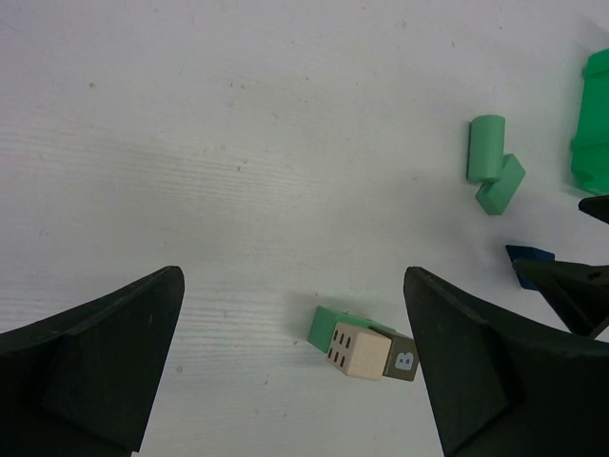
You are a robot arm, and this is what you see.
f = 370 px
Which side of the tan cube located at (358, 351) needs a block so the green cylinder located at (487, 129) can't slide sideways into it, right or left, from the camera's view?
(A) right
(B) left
A

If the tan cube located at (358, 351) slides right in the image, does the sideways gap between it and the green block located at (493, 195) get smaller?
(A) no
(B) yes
B

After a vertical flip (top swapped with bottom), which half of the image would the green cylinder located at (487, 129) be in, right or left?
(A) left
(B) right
B

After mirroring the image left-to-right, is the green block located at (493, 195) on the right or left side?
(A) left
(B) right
A

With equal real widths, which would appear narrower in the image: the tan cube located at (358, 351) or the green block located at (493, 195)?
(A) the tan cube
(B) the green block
B

